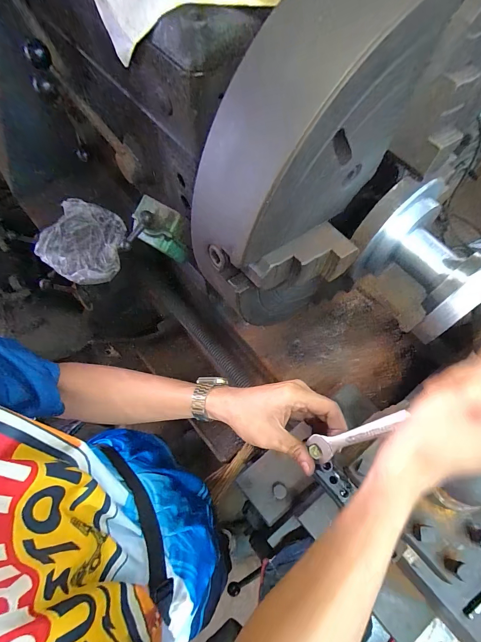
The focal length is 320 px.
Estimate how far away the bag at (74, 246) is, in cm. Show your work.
Edge pixels: (44, 229), (117, 274)
Physical span ≈ 21.5 cm
Apparent span = sqrt((117 - 44)^2 + (274 - 229)^2) = 86 px
Depth = focal length * physical span / apparent span = 320 * 21.5 / 86 = 80.0 cm
